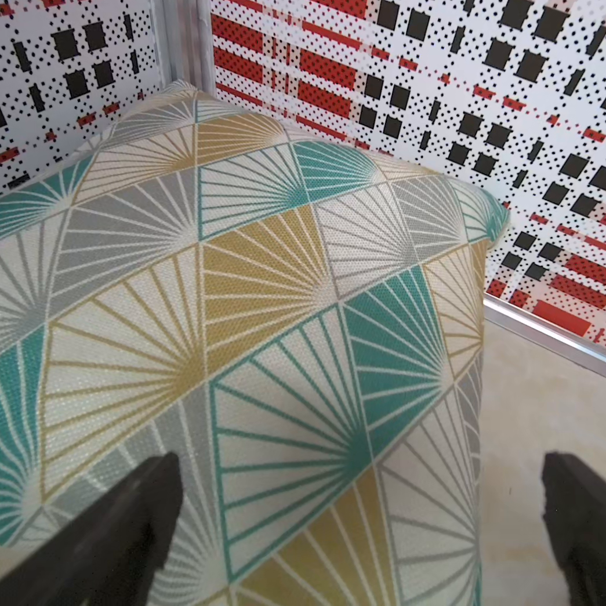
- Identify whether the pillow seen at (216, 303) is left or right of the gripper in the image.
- Left.
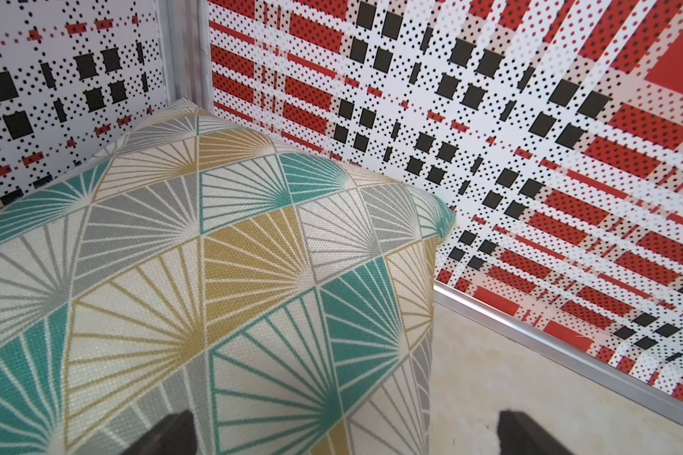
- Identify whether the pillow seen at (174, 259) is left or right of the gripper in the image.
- Left.
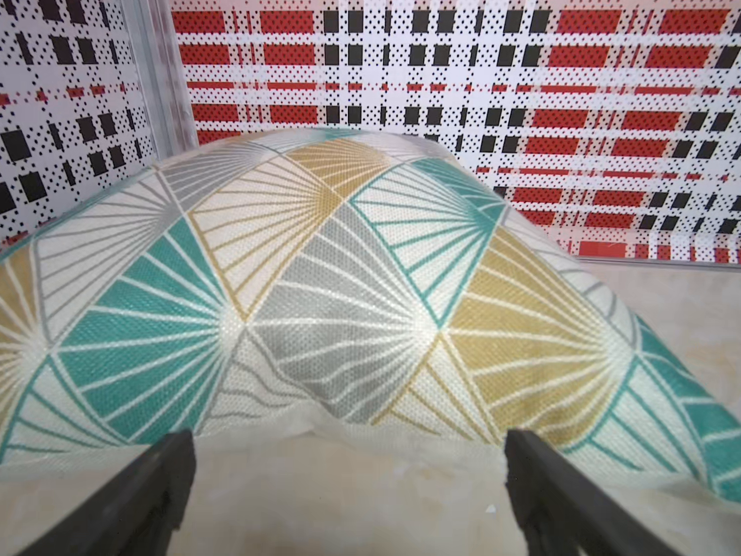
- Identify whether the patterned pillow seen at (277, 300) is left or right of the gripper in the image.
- Left.
